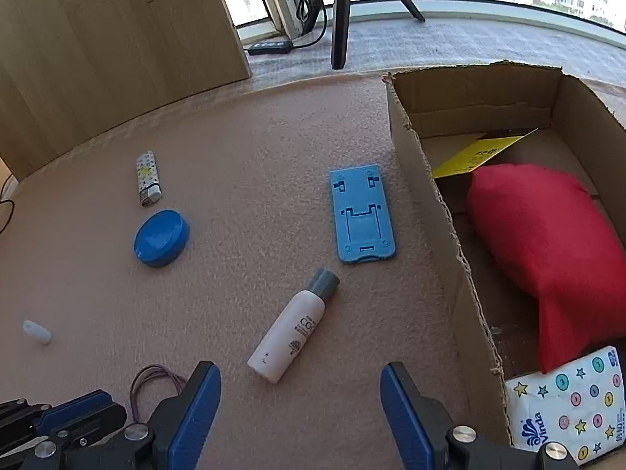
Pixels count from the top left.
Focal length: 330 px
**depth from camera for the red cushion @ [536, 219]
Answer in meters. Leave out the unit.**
0.130

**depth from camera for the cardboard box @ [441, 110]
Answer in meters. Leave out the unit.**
0.207

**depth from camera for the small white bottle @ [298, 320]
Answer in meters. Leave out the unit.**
0.181

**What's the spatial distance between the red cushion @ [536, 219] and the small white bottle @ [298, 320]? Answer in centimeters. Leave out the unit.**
13.9

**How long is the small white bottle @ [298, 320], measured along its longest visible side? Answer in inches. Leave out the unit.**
2.9

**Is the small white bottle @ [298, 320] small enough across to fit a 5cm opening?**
yes

